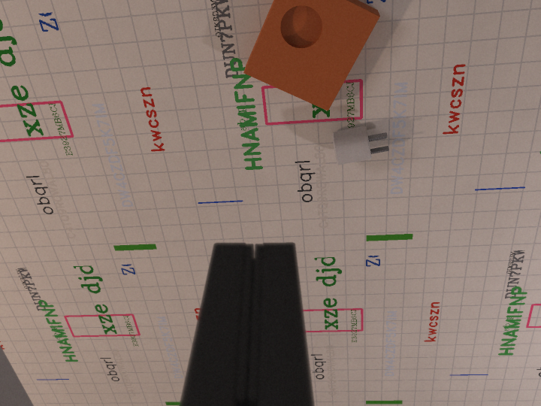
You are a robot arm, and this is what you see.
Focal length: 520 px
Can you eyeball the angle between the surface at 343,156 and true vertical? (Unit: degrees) 89°.
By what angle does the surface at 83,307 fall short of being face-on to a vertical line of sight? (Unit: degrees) 0°.
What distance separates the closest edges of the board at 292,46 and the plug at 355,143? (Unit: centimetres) 2.5 cm.
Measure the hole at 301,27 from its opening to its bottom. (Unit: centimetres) 0.7 cm.
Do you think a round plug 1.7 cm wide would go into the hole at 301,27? Yes.
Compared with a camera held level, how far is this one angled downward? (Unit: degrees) 56°.
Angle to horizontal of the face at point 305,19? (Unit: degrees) 0°.
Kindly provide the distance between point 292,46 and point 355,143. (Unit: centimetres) 9.4 cm.
